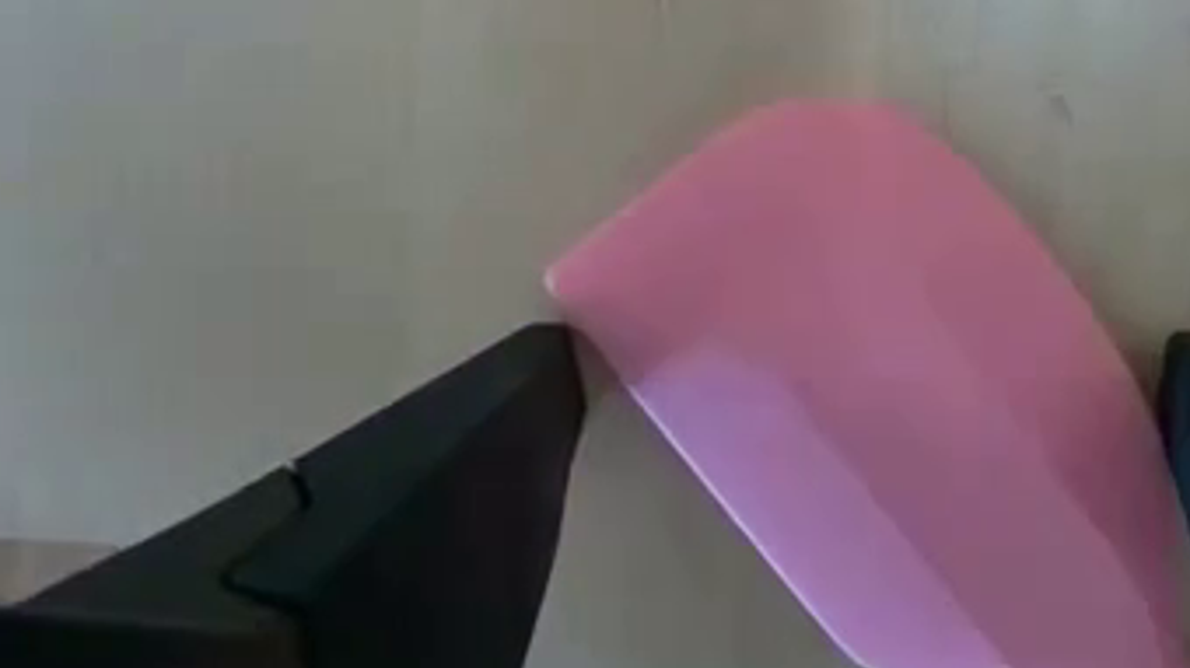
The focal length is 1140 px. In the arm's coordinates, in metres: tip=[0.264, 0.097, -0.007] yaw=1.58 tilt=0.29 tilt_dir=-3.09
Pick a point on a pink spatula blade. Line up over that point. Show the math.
Pink spatula blade: at (883, 410)
Going straight down, the gripper lands at: (870, 375)
Error right in the image ≈ 0.000 m
Error up in the image ≈ -0.001 m
Image right, in the arm's axes = (cos(yaw), sin(yaw)) = (cos(1.58), sin(1.58)) = (-0.009, 1.000)
Image up, in the arm's axes = (-sin(yaw), cos(yaw)) = (-1.000, -0.009)
Move = error right × image right + error up × image up = 0.000 × (-0.009, 1.000) + (-0.001) × (-1.000, -0.009) = (0.001, 0.000) m
New position = tip + move = (0.264, 0.097) + (0.001, 0.000) = (0.265, 0.097) m
Distance to move = √(0.001² + 0.000²) = 0.001 m
Lined up before the move (within 0.02 m)? 0.001 < 0.02, so yes
